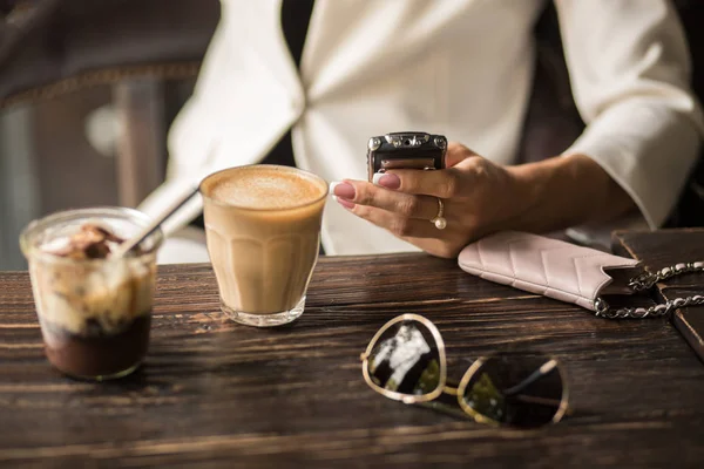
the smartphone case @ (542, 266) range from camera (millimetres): 847
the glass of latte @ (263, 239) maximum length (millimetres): 106
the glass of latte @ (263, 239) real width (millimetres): 74
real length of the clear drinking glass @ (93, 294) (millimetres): 101
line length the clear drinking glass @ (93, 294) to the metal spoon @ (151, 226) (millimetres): 56
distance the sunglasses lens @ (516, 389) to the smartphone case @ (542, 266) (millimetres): 156
